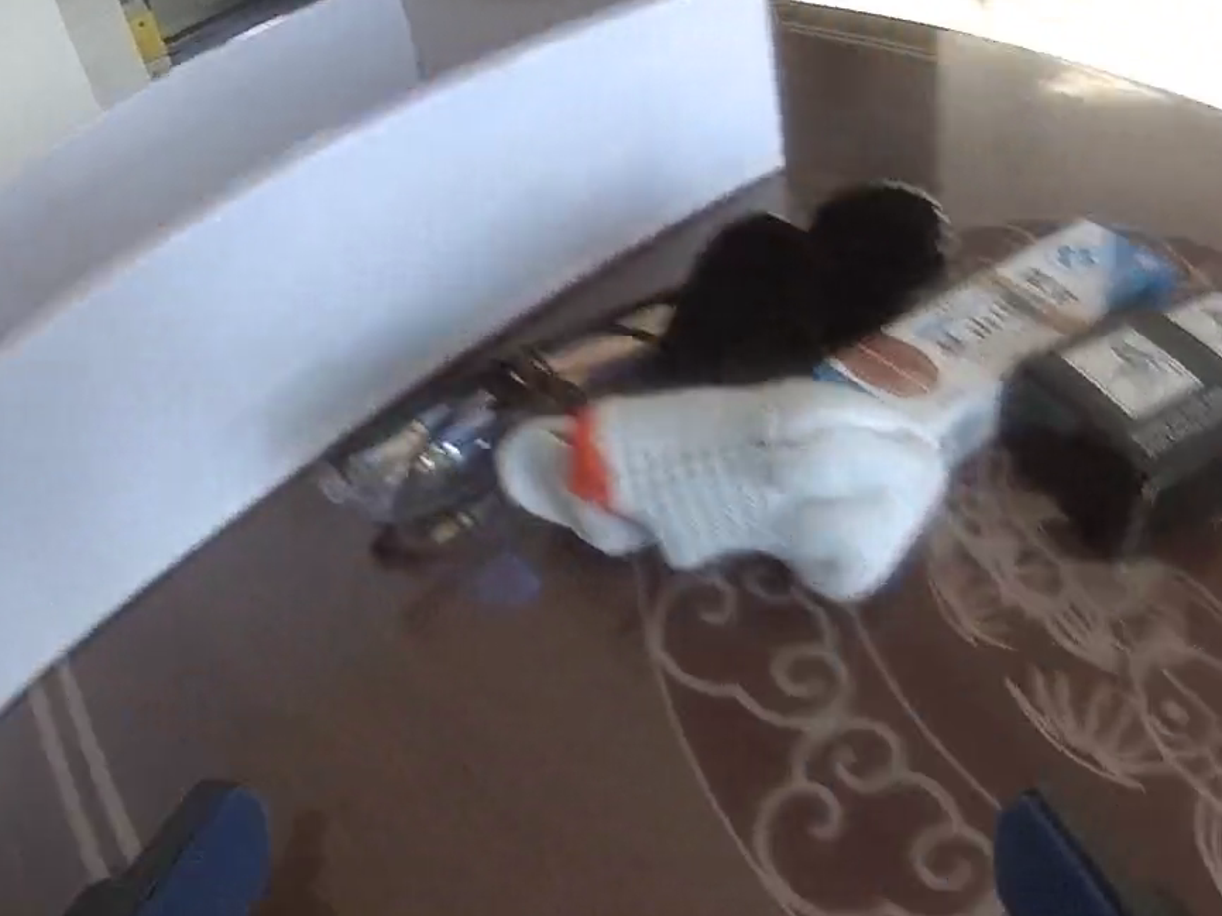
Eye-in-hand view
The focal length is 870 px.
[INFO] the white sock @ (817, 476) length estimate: 11 centimetres
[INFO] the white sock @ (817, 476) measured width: 4 centimetres
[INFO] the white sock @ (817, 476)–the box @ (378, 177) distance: 17 centimetres
